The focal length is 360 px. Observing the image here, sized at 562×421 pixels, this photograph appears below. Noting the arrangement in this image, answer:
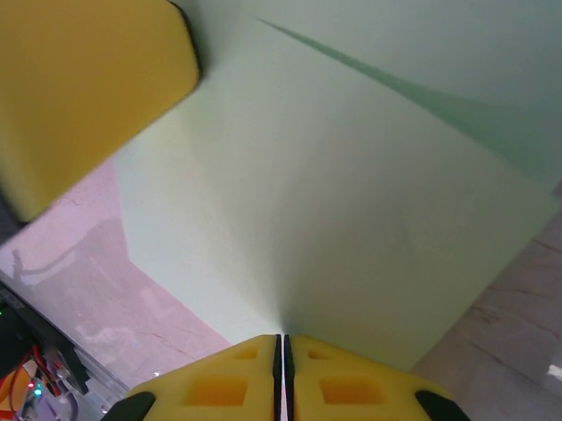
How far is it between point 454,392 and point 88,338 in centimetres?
24.8

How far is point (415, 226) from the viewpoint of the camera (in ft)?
0.199

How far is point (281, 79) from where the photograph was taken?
0.063m

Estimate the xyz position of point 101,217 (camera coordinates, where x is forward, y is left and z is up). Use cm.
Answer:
(13.7, 6.8, -0.3)

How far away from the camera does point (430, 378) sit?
0.245 ft

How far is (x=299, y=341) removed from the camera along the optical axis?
8.3 centimetres

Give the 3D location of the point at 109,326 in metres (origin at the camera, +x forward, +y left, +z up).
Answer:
(0.201, 0.096, -0.065)

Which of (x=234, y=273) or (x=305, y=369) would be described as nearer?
(x=305, y=369)

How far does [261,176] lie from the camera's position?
76 mm

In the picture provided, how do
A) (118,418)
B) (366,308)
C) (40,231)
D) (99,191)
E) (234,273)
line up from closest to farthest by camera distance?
1. (118,418)
2. (366,308)
3. (234,273)
4. (99,191)
5. (40,231)

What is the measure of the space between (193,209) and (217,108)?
3.2cm

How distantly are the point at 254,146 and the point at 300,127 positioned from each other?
1.3cm

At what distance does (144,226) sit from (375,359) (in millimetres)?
81

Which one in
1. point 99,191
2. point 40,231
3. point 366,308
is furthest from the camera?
point 40,231

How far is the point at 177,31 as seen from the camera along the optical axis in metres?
0.064

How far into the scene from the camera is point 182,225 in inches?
4.09

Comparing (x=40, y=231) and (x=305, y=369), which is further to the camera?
(x=40, y=231)

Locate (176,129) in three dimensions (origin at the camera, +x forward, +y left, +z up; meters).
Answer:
(0.086, 0.025, 0.019)

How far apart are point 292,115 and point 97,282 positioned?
15.5cm

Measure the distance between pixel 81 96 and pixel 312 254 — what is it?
51mm

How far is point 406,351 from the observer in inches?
2.95

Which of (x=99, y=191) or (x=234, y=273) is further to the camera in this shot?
(x=99, y=191)

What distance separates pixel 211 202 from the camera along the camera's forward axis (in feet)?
0.298
